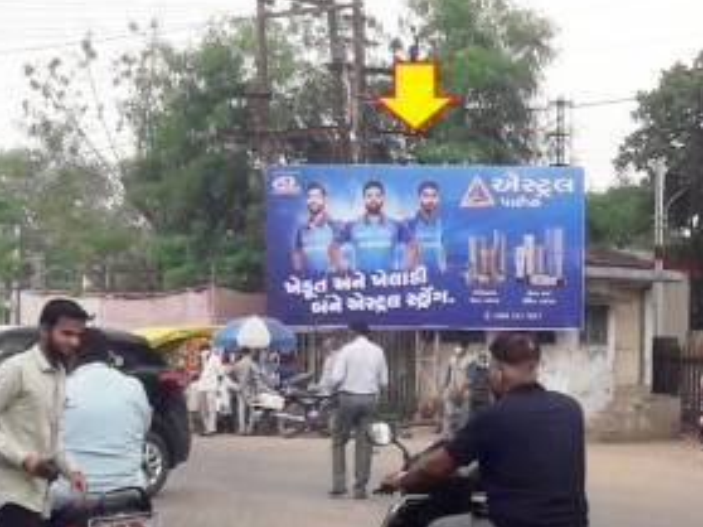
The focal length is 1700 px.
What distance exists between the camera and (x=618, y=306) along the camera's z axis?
33.9 meters

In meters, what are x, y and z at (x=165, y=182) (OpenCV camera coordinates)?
(-4.71, -2.05, 44.19)

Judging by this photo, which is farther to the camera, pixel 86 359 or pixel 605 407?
pixel 605 407

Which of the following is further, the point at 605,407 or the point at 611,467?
the point at 605,407

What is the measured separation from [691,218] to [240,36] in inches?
594

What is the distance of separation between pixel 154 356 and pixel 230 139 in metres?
24.7

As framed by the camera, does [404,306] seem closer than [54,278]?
Yes

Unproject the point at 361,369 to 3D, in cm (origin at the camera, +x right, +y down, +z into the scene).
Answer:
(11, 108, 1735)

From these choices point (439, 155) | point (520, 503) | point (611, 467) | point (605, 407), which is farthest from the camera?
point (439, 155)

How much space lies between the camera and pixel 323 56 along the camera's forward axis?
51149 millimetres

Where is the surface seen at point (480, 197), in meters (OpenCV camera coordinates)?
(2.30, -1.17, 30.37)

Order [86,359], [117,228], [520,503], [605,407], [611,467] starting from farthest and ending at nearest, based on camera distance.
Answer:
[117,228], [605,407], [611,467], [86,359], [520,503]

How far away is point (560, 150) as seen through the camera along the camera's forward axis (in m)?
44.4

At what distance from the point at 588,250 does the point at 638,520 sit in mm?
18678

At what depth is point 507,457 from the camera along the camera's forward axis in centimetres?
698

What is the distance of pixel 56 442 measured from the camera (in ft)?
27.0

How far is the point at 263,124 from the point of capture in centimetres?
3819

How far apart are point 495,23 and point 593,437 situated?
21.0 meters

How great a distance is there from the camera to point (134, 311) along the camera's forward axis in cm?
4392

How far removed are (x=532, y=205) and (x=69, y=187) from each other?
29568mm

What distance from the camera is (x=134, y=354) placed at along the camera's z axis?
17920 mm

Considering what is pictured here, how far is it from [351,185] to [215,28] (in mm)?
17812

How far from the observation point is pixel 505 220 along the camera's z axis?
30.3 meters
